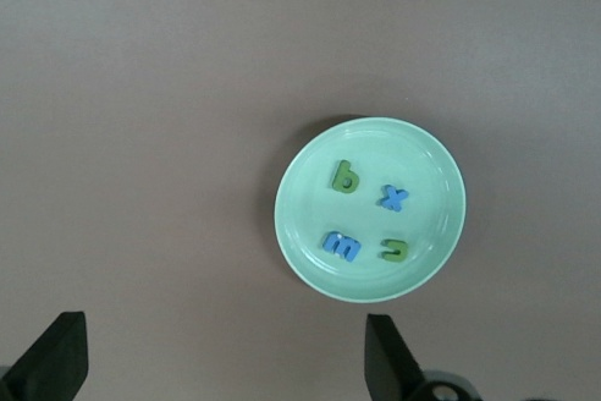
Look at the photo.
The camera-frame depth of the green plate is 52.1 cm.
